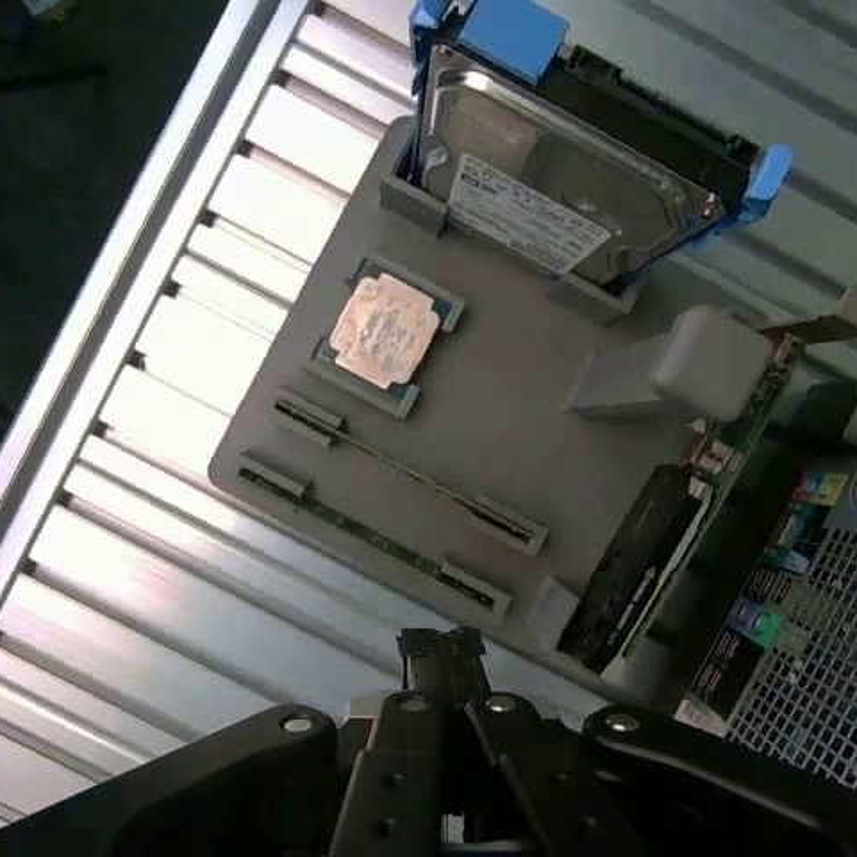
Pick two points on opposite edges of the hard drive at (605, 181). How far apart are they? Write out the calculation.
Real size ≈ 10.0 cm
Endpoints: (427, 86), (701, 233)
Size in pixels = sqrt((701 - 427)^2 + (233 - 86)^2) = 311 px
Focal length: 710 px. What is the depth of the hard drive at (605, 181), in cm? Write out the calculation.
Distance = focal length * real size / size in pixels = 710 * 10.0 / 311 = 22.8 cm
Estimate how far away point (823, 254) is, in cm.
36.0
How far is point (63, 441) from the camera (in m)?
0.355
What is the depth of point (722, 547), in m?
0.359
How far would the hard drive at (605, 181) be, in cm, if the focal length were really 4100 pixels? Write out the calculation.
Distance = focal length * real size / size in pixels = 4100 * 10.0 / 311 = 131.8 cm
